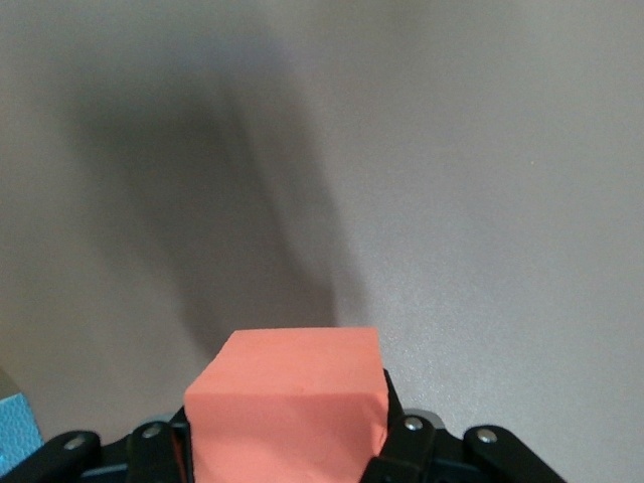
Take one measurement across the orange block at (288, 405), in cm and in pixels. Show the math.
True span: about 5.9 cm
Endpoints: (185, 405), (387, 405)
Apparent span = 387 - 185 = 202 px
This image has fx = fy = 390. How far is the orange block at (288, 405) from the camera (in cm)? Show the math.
Distance = focal length * true span / apparent span = 390 * 5.9 / 202 = 11.4 cm
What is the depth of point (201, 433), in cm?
11.5
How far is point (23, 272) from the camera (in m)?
0.22
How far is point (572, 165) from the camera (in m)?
0.21
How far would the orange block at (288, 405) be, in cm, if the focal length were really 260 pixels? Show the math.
Distance = focal length * true span / apparent span = 260 * 5.9 / 202 = 7.6 cm
